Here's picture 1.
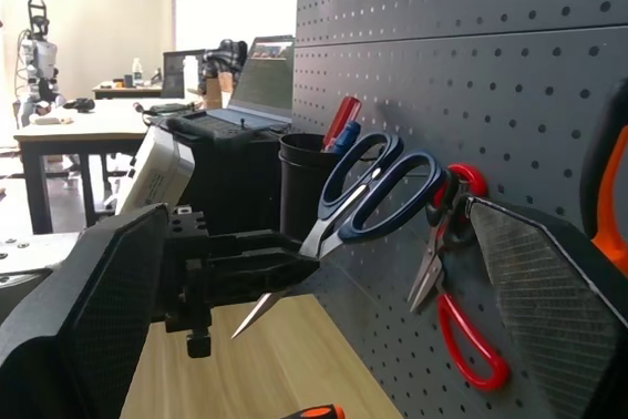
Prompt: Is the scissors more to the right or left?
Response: right

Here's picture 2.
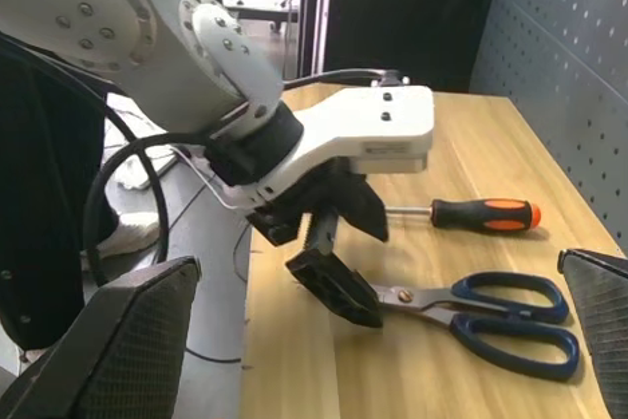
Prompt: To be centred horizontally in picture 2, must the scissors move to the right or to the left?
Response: left

